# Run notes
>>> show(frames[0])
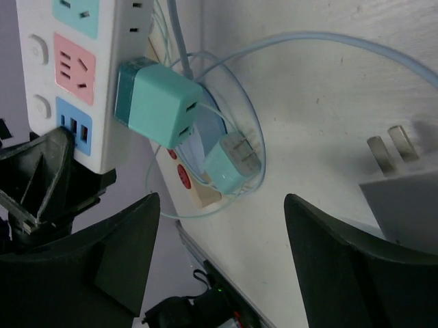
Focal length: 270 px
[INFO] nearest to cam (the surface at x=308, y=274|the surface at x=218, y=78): the surface at x=308, y=274
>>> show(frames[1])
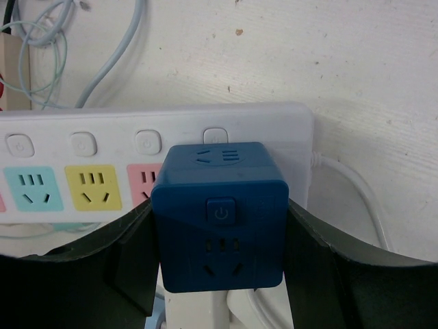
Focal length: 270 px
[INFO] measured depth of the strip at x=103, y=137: 6 inches
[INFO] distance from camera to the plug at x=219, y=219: 4 inches
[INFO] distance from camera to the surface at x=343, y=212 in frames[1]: 8 inches
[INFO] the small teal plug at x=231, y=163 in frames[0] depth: 9 inches
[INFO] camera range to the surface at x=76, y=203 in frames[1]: 7 inches
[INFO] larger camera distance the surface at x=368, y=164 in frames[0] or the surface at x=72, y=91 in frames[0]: the surface at x=72, y=91 in frames[0]
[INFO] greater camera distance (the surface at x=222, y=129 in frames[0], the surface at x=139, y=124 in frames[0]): the surface at x=222, y=129 in frames[0]
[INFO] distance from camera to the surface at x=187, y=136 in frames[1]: 6 inches
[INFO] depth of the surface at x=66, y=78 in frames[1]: 13 inches
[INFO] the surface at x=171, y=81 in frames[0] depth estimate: 6 inches
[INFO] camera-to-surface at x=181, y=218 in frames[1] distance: 4 inches
